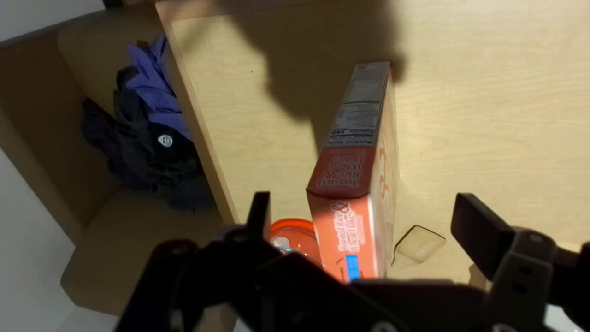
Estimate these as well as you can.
* **estimated 3D distance, the point at <447, 206> to the point at <7, 243>:** 1.194 meters.
* **depth at the point at <447, 206>:** 0.557 meters.
* **proximity winner the point at <528, 222> vs the point at <96, 275>:** The point at <528, 222>.
* **farther item, the point at <137, 109> vs the point at <105, 151>:** The point at <105, 151>.
